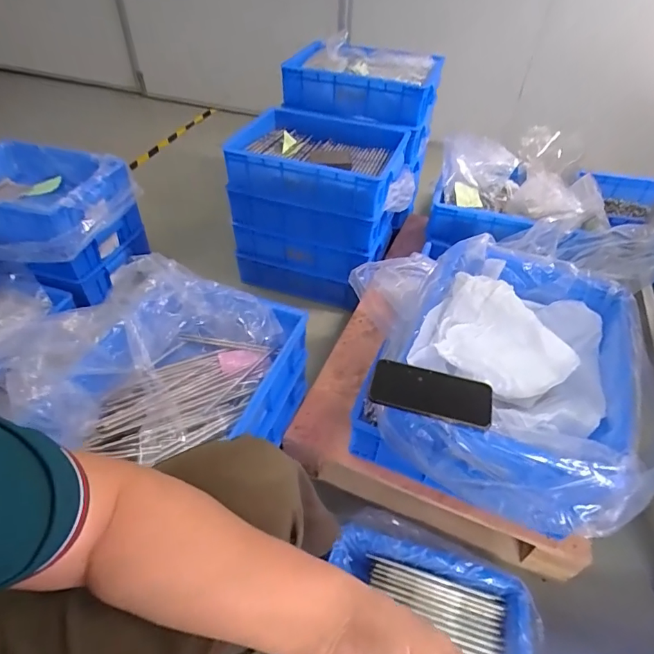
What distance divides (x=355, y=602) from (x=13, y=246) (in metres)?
1.222

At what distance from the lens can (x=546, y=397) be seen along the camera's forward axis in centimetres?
66.8

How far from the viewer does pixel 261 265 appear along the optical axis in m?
1.272

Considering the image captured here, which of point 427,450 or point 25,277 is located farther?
point 25,277

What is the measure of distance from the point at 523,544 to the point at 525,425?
33.1 cm

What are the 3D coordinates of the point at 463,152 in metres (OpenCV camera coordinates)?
(0.347, -0.444, 1.124)

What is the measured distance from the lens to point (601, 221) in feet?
3.443

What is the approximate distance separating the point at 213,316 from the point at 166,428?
0.715 ft

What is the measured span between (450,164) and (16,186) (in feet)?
4.262

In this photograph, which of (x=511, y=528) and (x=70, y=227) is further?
(x=70, y=227)

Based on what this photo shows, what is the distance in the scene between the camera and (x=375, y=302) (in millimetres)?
1086

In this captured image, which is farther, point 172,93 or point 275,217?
point 172,93

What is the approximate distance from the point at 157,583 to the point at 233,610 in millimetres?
58

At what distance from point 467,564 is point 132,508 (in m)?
0.587

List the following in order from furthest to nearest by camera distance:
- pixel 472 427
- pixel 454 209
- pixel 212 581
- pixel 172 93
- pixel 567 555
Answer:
pixel 172 93 → pixel 454 209 → pixel 567 555 → pixel 472 427 → pixel 212 581

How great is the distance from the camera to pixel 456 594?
72.6 cm

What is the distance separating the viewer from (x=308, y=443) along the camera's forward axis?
2.742 ft

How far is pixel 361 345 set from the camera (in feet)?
3.413

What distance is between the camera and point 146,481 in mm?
338

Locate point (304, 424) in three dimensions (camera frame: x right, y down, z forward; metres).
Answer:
(-0.045, 0.193, 0.875)

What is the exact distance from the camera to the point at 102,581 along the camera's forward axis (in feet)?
1.053

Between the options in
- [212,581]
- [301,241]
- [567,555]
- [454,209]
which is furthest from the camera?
[301,241]

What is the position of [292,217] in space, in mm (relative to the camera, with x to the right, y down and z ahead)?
(-90, -280, 1132)
